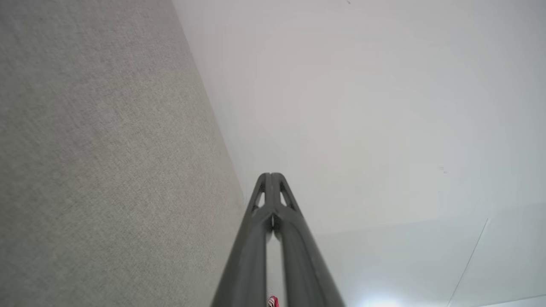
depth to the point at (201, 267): 27.2 centimeters
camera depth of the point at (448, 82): 47.7 centimeters
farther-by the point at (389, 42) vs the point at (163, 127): 20.6 centimeters
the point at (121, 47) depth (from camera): 20.8 centimeters
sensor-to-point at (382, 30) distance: 44.4 centimeters
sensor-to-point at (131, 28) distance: 22.8 centimeters
